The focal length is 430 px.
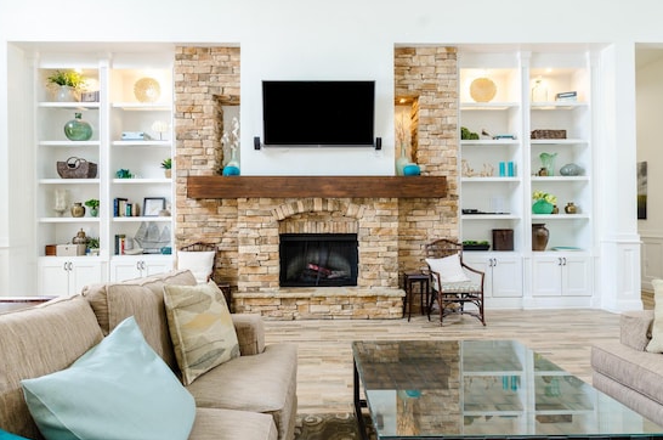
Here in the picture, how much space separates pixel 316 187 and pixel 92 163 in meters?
2.82

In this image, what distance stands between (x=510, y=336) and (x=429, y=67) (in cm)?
321

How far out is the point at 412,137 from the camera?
18.3 ft

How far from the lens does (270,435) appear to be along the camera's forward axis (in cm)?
130

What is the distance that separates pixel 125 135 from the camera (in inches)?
202

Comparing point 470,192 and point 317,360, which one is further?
point 470,192

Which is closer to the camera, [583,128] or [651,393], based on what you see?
[651,393]

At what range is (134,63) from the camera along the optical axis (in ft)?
16.9

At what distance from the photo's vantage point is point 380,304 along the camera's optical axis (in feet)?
15.9

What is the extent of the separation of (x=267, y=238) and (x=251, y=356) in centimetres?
300

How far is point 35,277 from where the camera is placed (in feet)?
16.2

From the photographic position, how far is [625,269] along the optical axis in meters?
5.06

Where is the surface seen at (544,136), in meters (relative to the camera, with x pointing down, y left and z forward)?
(-1.03, -2.65, 5.43)

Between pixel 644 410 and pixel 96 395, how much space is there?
2.12 metres

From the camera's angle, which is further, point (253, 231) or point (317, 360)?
point (253, 231)

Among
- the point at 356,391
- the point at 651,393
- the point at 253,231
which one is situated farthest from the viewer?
the point at 253,231

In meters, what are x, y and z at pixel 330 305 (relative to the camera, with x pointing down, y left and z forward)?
(0.98, 0.01, 4.85)

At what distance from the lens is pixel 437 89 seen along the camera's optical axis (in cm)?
525

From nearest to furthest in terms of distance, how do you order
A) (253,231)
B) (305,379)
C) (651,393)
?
1. (651,393)
2. (305,379)
3. (253,231)

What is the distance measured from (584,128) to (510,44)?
1446 millimetres

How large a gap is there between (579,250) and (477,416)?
15.3 ft

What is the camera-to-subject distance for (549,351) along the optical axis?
3.53m

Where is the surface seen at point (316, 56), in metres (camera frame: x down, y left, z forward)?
(-1.89, 0.18, 4.99)
